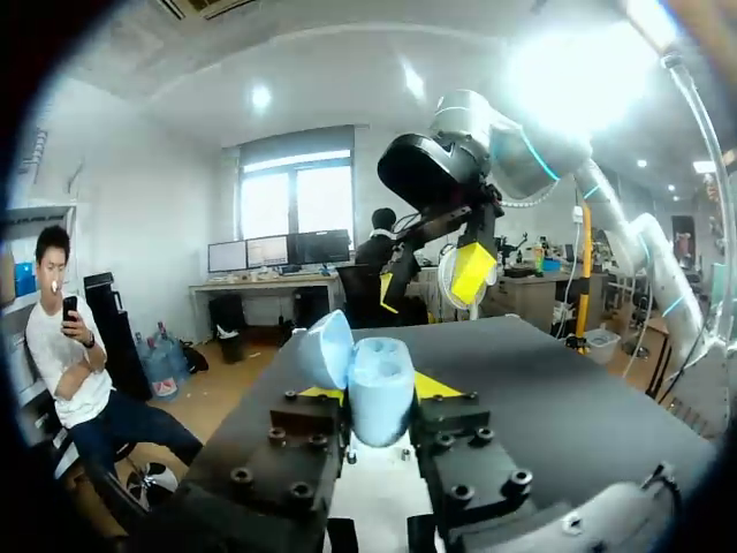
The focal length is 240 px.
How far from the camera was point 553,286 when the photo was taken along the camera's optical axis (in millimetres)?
1374

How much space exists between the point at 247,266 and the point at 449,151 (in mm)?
2704

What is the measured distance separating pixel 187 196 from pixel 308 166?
1.59 metres

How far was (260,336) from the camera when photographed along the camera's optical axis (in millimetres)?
2544

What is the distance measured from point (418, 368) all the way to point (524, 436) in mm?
249

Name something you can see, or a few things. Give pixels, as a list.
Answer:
- lid [329,346]

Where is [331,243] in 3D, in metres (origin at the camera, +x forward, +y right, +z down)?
(2.501, -0.508, -0.402)

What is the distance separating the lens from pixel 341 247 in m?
2.50

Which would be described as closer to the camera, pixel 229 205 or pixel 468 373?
pixel 468 373

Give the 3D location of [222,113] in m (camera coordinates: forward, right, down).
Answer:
(1.803, -1.766, -1.900)

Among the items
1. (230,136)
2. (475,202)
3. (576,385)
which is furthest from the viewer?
(230,136)

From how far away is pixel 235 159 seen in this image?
8.578ft

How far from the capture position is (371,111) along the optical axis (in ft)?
7.72

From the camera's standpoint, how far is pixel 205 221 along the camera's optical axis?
240.0 cm

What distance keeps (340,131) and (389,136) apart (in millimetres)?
633

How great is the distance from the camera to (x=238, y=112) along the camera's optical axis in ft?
6.21

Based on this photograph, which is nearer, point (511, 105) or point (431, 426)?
point (431, 426)

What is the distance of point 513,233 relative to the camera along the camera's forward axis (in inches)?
106.58
